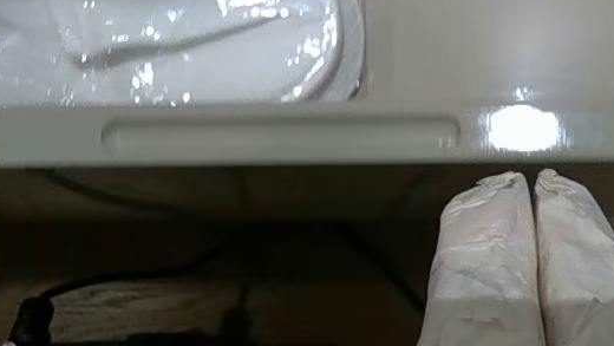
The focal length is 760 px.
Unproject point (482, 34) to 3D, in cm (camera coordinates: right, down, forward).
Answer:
(10.3, -8.1, 44.2)

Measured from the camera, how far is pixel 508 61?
17.15 inches

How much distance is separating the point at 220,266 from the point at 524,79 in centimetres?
49.7

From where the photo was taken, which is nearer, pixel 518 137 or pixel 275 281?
pixel 518 137

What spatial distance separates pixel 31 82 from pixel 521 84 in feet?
0.89

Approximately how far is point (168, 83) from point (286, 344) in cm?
44.6

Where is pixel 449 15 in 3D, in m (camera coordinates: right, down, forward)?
(0.084, -0.092, 0.448)

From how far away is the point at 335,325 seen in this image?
811mm

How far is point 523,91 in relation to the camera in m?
0.43

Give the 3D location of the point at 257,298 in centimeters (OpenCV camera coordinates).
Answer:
(-5.0, 13.5, 83.5)

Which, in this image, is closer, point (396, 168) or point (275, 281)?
point (396, 168)

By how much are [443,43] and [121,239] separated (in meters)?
0.54

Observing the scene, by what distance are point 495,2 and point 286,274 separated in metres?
0.46

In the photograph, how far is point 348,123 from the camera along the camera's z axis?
9.87 inches

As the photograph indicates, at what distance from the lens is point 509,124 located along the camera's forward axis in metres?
0.24

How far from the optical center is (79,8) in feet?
1.51

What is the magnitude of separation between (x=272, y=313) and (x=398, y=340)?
139mm

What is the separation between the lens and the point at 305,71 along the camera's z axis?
1.407ft

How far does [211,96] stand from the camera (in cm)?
43.6

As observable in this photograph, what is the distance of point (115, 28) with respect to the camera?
451 millimetres

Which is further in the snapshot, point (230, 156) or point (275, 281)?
point (275, 281)
